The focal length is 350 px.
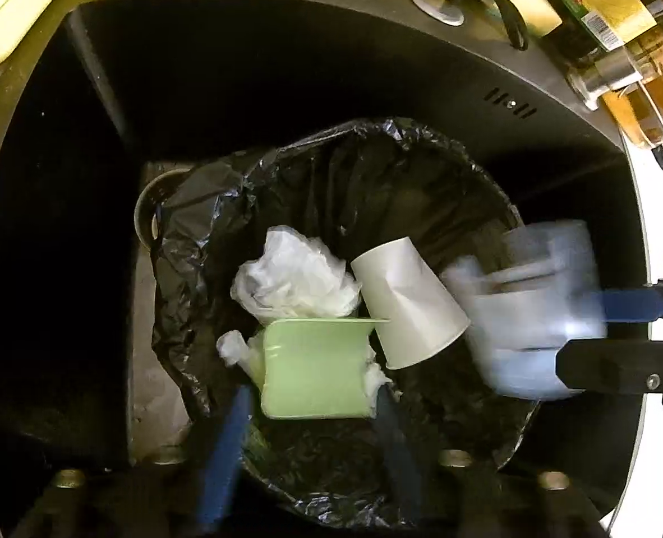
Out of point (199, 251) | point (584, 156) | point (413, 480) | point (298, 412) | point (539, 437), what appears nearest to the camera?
point (413, 480)

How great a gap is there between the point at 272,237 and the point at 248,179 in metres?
0.05

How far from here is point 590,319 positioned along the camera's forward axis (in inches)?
5.93

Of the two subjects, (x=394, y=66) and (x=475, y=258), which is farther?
(x=475, y=258)

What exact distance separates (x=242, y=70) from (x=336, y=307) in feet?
0.51

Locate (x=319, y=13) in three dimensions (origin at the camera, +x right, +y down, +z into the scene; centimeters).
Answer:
(-0.4, -12.9, 13.9)

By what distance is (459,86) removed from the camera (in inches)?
7.29

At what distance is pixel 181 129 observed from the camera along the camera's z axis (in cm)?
22.9

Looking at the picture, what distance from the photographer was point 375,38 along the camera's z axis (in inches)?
6.10

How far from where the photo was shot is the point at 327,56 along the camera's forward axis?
17.0cm

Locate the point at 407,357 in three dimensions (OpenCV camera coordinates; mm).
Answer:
(54, 62, 236)

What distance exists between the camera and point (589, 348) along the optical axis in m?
0.09

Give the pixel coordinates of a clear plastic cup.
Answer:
(530,312)

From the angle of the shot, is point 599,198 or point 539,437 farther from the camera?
point 539,437

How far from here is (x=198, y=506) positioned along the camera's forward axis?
0.181ft

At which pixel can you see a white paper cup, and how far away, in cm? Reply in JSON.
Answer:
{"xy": [401, 312], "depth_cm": 24.2}

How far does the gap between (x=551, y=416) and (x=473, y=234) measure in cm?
19.0

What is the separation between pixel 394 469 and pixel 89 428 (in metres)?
0.20

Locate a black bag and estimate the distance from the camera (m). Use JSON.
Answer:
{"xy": [368, 167], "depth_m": 0.222}

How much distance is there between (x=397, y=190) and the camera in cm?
24.6
